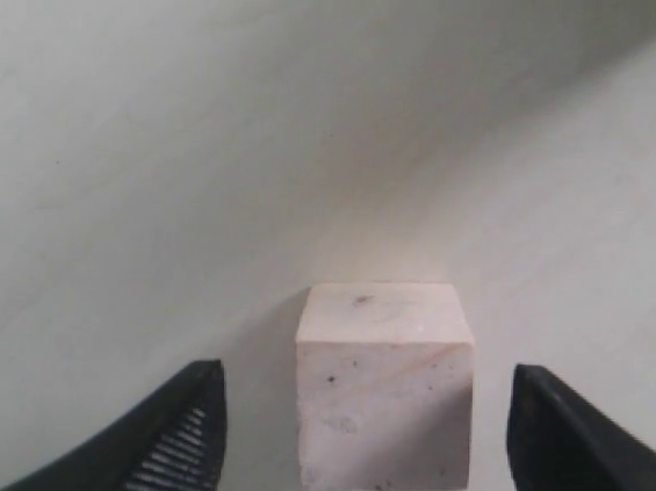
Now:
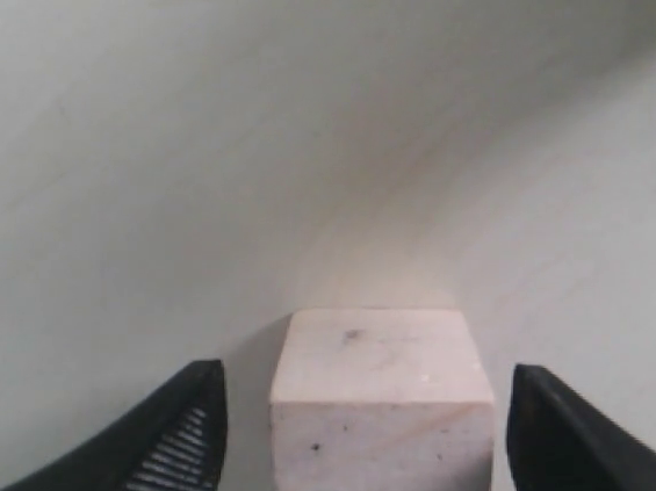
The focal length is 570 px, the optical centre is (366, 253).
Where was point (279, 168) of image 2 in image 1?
[302, 164]
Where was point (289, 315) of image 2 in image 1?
[308, 287]
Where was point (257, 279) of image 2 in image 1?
[282, 256]
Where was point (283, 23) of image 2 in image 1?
[307, 47]
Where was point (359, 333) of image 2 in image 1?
[367, 298]
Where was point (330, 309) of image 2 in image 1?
[343, 282]
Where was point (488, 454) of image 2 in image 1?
[468, 386]
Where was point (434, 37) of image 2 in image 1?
[428, 58]
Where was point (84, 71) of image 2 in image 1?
[147, 86]
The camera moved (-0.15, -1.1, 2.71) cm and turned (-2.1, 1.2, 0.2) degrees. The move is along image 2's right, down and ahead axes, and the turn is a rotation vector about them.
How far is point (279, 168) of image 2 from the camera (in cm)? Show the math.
Match in image 1: (302, 164)
Lens distortion: small
With the camera's turn undone = (302, 164) rotated by (2.1, -1.2, -0.2) degrees = (289, 142)
Disparity in y = 142 - 168 = -26 px
Pixels from centre = 142 - 253 = -111 px
Depth = (focal length * move down - pixels from centre * move ahead) / disparity = (570 * (-1.1) - (-111) * 2.71) / (-26) = (-627 - (-300.81)) / (-26) = -326.19 / (-26) = 12.5 cm
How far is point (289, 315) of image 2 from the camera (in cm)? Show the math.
Match in image 1: (308, 287)
Lens distortion: small
With the camera's turn undone = (308, 287) rotated by (2.1, -1.2, -0.2) degrees = (296, 266)
Disparity in y = 266 - 315 = -49 px
Pixels from centre = 266 - 253 = 13 px
Depth = (focal length * move down - pixels from centre * move ahead) / disparity = (570 * (-1.1) - 13 * 2.71) / (-49) = (-627 - 35.23) / (-49) = -662.23 / (-49) = 13.5 cm
